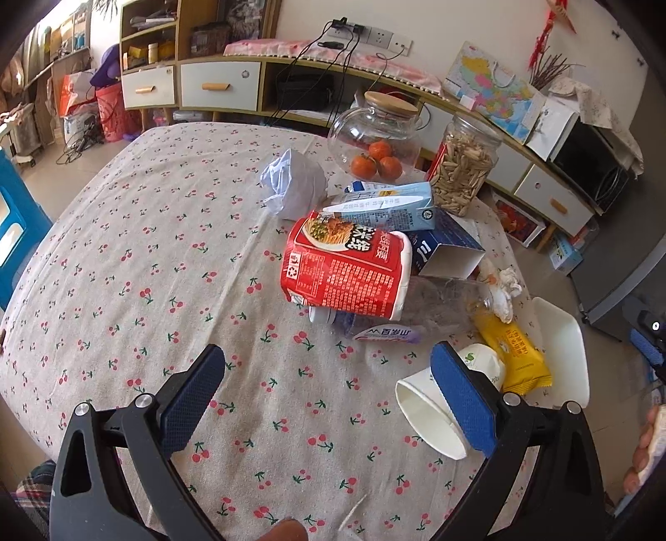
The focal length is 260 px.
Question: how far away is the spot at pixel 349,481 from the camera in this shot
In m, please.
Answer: approx. 0.148 meters

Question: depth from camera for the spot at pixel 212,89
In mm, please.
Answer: approx. 709 millimeters

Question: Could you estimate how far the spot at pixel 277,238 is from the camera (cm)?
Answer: approx. 27.1 centimeters

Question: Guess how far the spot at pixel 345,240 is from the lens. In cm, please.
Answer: approx. 17.9 centimeters

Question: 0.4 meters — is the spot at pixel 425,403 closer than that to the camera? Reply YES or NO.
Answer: YES

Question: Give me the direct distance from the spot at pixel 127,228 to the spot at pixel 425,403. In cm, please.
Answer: approx. 37.6 centimeters

